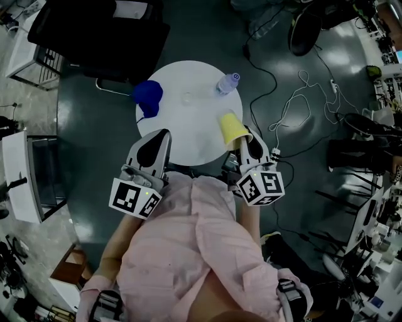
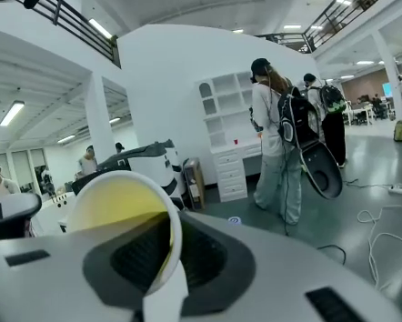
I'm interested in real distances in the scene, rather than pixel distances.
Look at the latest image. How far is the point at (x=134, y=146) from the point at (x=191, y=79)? 3.38 metres
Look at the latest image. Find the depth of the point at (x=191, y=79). 2.11 metres
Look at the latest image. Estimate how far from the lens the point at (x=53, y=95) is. 1.49 metres
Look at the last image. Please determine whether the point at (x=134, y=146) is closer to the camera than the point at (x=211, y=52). nope
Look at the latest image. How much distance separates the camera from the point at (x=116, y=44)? 1.95 metres
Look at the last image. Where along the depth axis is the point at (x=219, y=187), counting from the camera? 1.96 metres
